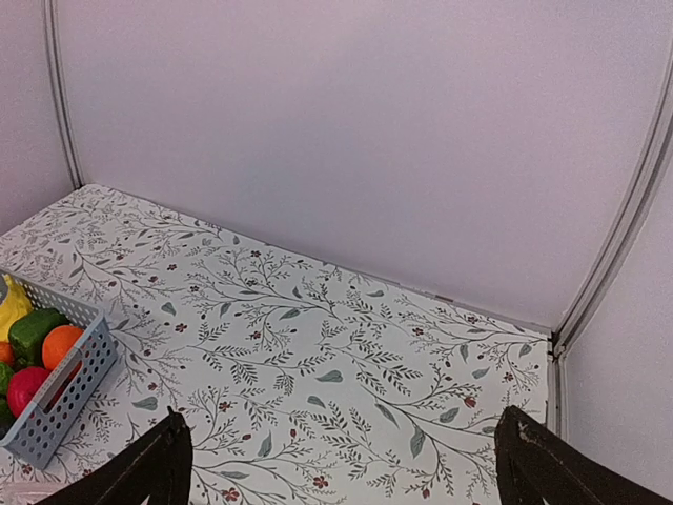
Input: How big is the sideways gap from the hand to the basket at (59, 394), and which way? Measure in metres.
Output: About 0.314 m left, I think.
Input: How far is it, along the gripper's heading, from the fingertips to the basket? Measure in metres.
Output: The basket: 0.138 m.
